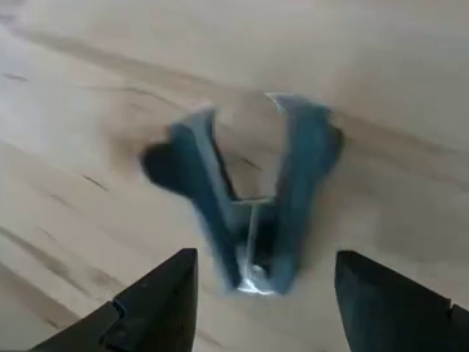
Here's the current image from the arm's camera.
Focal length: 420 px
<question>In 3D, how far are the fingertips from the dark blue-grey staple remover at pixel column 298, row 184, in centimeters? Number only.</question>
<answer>2.9</answer>
